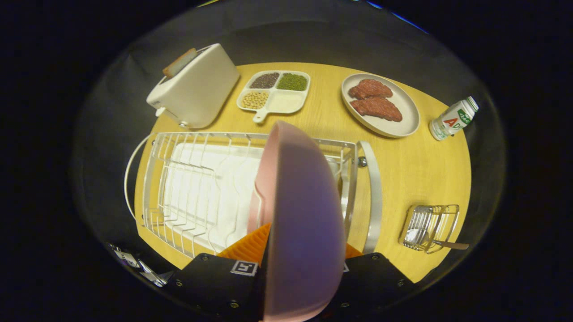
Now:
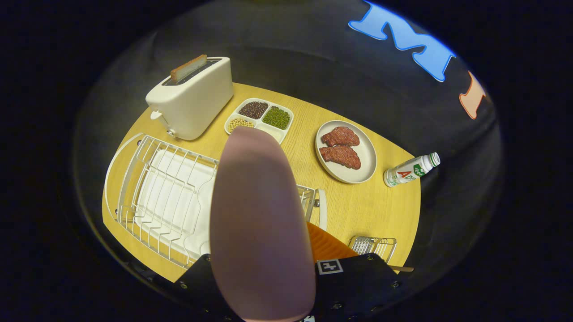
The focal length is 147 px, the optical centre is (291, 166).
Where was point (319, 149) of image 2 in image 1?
[350, 103]
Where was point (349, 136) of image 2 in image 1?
[379, 88]
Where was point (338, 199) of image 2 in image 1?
[386, 159]
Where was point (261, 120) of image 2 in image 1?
[275, 87]
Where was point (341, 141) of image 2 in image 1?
[372, 92]
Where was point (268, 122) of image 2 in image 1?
[283, 88]
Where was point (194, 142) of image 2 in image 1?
[210, 128]
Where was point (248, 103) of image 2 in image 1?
[257, 77]
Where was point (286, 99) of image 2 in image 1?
[296, 65]
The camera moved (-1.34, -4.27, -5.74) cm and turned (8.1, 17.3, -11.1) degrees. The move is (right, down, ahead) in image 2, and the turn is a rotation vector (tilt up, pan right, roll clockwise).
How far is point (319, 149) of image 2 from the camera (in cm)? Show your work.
Same point in image 1: (350, 103)
Lens distortion: too large to triangulate
Depth ≈ 36.3 cm
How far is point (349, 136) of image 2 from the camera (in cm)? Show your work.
Same point in image 1: (379, 88)
Lens distortion: too large to triangulate
Depth ≈ 40.2 cm
